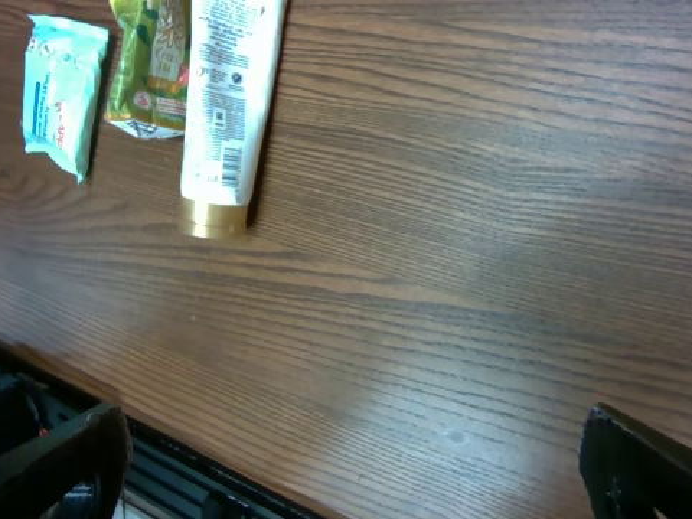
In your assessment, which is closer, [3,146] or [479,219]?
[479,219]

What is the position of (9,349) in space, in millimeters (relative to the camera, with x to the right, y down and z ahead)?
(-379, 101, 527)

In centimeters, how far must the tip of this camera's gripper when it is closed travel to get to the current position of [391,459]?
26.8

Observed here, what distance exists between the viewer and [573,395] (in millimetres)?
278

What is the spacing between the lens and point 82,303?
0.46 metres

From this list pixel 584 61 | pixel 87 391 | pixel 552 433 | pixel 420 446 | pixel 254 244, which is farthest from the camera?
pixel 87 391

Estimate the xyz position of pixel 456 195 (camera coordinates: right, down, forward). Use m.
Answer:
(0.069, -0.040, 0.291)

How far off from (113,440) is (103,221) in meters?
0.39

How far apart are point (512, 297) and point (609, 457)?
0.682 ft

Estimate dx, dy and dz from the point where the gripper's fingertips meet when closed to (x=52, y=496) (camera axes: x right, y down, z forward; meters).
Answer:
(-0.047, 0.003, -0.022)

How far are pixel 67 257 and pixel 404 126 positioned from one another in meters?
0.36

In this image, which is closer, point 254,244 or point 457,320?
point 457,320

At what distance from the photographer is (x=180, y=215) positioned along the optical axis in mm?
329

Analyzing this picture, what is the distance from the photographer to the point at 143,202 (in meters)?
0.41

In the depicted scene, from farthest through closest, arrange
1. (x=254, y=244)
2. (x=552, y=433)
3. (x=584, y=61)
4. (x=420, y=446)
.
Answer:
(x=254, y=244) → (x=420, y=446) → (x=552, y=433) → (x=584, y=61)

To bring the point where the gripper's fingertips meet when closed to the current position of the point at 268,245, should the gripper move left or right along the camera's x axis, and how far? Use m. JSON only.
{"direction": "left", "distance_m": 0.059}

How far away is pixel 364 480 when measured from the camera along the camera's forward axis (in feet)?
1.15

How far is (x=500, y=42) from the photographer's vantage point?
268 mm

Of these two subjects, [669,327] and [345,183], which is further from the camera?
[345,183]

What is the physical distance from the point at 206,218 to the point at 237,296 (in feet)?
0.26

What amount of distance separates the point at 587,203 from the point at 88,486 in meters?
0.26

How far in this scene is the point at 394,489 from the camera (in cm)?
33.9

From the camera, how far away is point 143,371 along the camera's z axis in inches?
17.18

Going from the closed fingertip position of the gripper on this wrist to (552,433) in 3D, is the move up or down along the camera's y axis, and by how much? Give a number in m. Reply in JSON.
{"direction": "down", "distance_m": 0.073}

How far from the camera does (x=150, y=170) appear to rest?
39.8 cm

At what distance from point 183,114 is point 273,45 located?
0.09 meters

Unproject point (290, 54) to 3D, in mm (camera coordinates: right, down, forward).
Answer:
(-39, -144, 326)
